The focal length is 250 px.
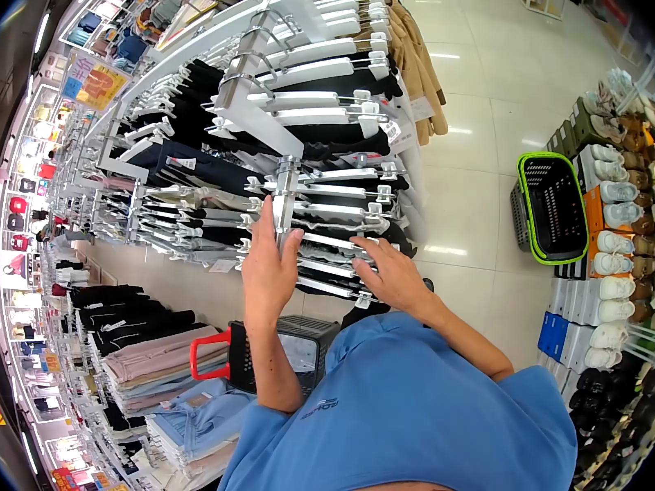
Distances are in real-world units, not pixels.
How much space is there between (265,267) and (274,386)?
19.7 centimetres

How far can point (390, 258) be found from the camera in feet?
1.280

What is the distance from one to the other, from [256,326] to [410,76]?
20.74 inches

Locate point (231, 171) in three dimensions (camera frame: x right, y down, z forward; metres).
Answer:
(-0.293, -0.228, 0.705)

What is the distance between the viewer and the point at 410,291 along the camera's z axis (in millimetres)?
368

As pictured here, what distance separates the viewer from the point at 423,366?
0.315m

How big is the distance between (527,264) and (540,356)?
0.612m

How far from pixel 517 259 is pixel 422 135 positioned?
116.4 cm

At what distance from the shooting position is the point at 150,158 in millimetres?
595

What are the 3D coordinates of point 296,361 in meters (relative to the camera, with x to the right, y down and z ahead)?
(-0.181, 0.694, 1.393)

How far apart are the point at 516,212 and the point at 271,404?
1448mm

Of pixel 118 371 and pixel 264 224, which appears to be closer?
pixel 264 224

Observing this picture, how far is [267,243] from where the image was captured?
12.85 inches

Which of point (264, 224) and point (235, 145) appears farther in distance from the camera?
point (235, 145)

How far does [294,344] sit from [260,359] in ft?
3.801

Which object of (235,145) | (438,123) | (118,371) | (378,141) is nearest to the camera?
(378,141)

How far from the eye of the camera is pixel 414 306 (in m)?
0.364

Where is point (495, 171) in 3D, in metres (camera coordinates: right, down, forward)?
(1.073, -0.472, 1.296)

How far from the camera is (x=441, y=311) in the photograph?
1.178 ft

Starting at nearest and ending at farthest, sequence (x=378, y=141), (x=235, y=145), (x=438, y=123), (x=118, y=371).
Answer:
(x=378, y=141)
(x=235, y=145)
(x=438, y=123)
(x=118, y=371)

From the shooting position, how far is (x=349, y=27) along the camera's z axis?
0.294m

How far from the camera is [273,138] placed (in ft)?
1.041
